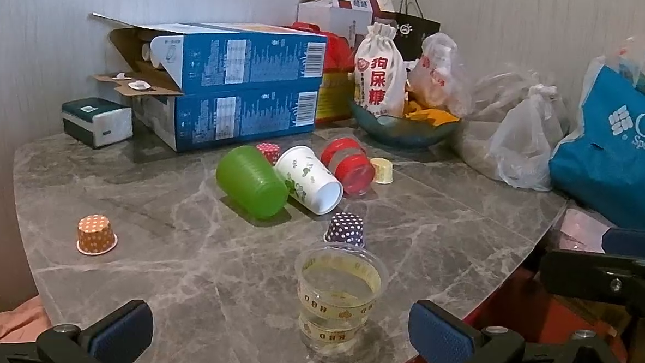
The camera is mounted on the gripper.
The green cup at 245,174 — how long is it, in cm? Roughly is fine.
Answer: ~10 centimeters
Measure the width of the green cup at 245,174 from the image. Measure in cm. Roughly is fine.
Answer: ~6 centimeters
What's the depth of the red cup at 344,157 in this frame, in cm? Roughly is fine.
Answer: ~58 centimeters
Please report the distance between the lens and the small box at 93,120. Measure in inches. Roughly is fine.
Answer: ~26 inches
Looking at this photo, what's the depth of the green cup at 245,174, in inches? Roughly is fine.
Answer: ~20 inches
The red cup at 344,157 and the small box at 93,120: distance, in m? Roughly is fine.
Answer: ~0.44 meters
